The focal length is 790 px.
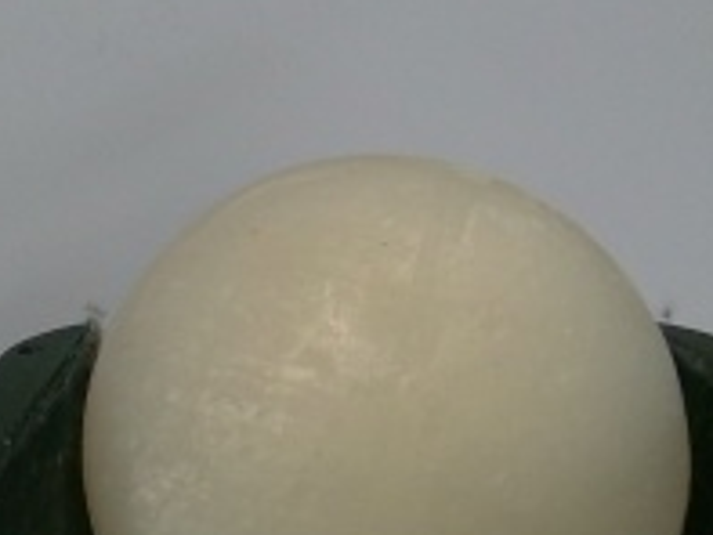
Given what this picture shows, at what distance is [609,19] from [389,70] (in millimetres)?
72

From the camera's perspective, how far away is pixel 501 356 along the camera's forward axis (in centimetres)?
7.5

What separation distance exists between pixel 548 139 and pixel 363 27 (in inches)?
2.51

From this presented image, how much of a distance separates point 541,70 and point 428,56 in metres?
0.033

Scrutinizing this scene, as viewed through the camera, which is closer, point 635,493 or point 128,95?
point 635,493

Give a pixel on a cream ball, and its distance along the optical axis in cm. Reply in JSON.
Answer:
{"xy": [385, 468], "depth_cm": 7.1}

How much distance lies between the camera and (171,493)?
0.072 metres

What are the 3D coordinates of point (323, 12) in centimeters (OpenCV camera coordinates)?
(-1.0, -7.6, 24.0)

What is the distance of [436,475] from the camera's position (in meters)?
0.071

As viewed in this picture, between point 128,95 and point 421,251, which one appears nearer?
point 421,251

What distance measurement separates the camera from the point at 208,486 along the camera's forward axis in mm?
72

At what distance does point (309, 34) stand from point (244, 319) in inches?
6.90

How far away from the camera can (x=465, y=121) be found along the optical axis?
8.80 inches

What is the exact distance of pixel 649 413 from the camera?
0.080m

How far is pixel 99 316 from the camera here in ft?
0.588

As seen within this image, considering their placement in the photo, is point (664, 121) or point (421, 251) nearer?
point (421, 251)

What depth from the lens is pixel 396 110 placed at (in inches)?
8.78

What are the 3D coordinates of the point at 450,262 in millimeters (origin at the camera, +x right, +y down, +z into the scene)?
(9, 0, 78)
